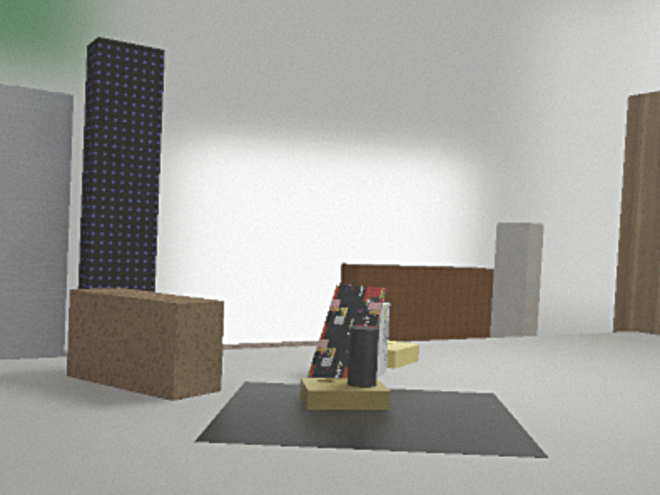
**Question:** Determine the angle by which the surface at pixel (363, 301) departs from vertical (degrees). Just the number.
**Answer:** 44

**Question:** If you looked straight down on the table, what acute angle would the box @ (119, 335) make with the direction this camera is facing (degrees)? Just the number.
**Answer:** 54

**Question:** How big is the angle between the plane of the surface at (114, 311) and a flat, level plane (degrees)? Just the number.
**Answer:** 90

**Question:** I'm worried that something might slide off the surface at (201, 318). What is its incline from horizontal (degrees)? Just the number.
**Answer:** 90

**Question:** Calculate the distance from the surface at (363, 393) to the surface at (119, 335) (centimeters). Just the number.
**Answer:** 26.8

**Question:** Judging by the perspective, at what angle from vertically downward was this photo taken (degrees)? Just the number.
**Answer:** 89

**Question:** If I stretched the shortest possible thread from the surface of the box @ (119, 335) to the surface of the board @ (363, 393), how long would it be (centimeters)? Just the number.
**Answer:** 8.5

